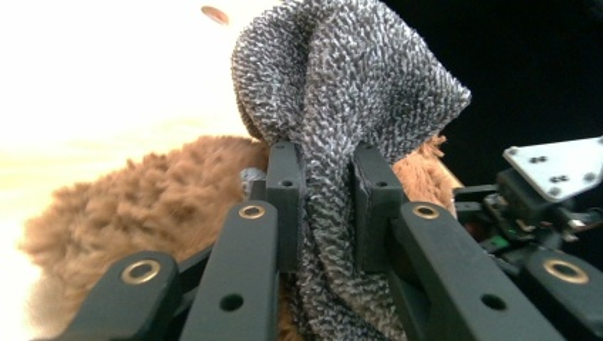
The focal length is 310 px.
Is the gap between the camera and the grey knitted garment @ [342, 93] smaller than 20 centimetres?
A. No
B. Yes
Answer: B
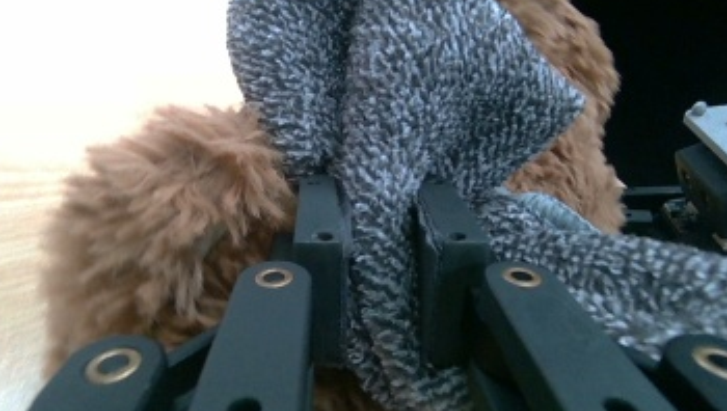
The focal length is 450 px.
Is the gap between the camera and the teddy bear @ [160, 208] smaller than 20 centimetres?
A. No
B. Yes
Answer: B
